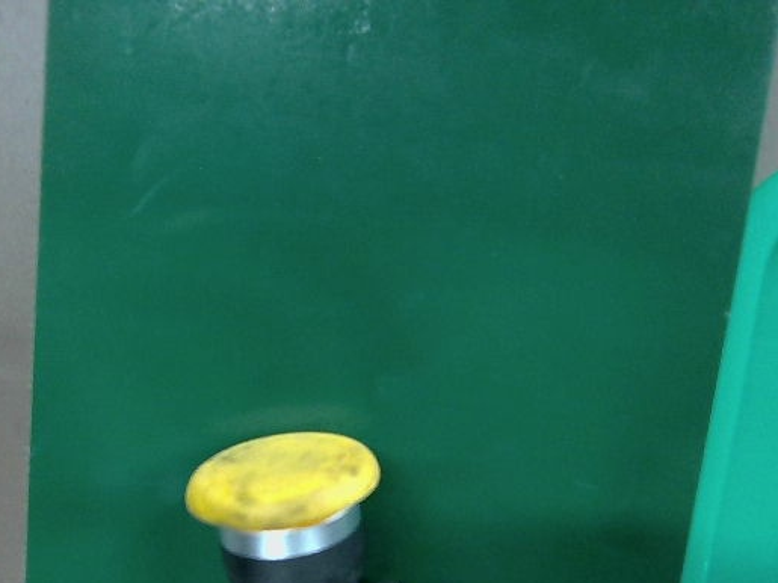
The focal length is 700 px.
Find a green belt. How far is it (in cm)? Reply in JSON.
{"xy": [441, 227], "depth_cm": 14.5}
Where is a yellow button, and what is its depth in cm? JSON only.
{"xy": [284, 481], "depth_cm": 14.4}
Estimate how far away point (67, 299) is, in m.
0.147
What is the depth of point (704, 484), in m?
0.196
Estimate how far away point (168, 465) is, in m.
0.152
